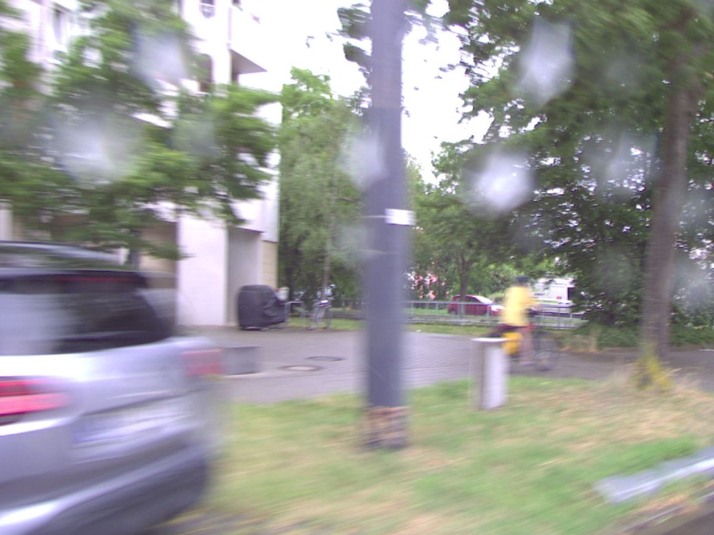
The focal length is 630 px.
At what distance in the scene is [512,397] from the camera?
7232mm

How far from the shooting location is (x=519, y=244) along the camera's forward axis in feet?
59.9

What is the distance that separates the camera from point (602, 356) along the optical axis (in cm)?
1398

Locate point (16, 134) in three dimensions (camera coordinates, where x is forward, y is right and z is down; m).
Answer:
(10.57, -5.28, -1.99)

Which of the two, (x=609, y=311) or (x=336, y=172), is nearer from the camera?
(x=609, y=311)

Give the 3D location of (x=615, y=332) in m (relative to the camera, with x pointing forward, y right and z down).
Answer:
(15.92, 6.76, 1.63)

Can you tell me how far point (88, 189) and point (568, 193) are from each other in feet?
48.7

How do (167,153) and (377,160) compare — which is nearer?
(377,160)

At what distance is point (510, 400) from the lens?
7104 millimetres

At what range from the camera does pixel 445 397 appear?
763cm

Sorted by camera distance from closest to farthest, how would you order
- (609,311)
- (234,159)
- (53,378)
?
1. (53,378)
2. (234,159)
3. (609,311)

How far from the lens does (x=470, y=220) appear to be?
17.6m

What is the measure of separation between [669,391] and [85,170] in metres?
8.68

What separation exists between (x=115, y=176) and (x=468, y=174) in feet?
33.7

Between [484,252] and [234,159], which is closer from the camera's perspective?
[234,159]

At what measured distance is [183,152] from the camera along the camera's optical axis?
9.10 metres

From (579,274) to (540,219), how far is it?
1.81 metres

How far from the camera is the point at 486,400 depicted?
22.9 ft

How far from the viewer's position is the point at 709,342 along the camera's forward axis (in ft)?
61.3

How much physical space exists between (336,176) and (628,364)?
16.4m

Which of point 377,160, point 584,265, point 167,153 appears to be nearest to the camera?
point 377,160

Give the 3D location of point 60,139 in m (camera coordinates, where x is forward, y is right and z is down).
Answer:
(10.47, -4.57, -1.90)

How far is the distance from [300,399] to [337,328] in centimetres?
1303
